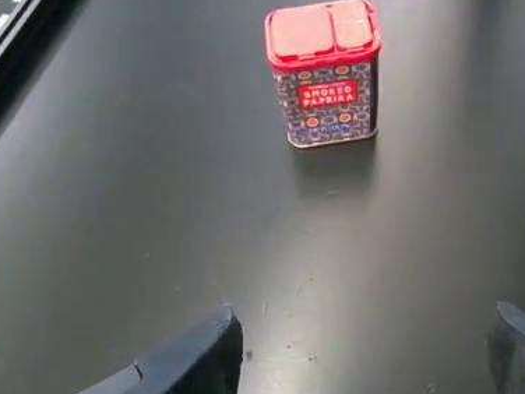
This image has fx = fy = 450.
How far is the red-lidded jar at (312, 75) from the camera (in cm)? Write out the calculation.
True size ≈ 6.3 cm
Opposite edges: (274, 81), (377, 65)
Apparent size = √((377 - 274)² + (81 - 65)²) = 104 px
Depth = focal length × true size / apparent size = 450 × 6.3 / 104 = 27.3 cm
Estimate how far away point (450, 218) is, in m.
0.301
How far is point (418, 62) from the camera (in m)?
0.357
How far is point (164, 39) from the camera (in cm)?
39.5
